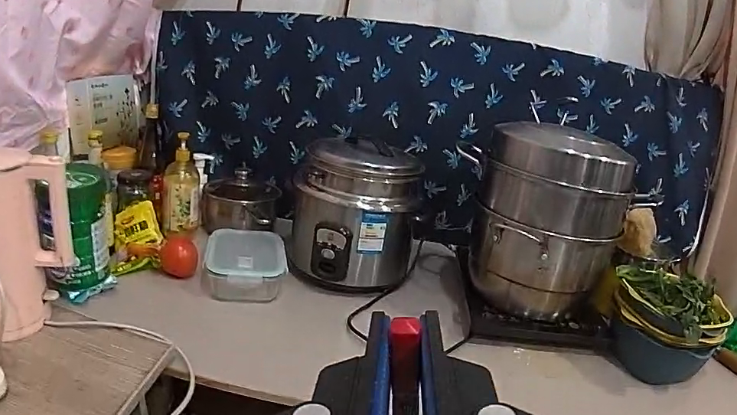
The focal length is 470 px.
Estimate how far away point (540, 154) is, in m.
0.73
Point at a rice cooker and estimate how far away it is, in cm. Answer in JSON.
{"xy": [358, 210], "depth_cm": 82.0}
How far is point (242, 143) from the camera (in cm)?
112.2
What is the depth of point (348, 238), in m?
0.82
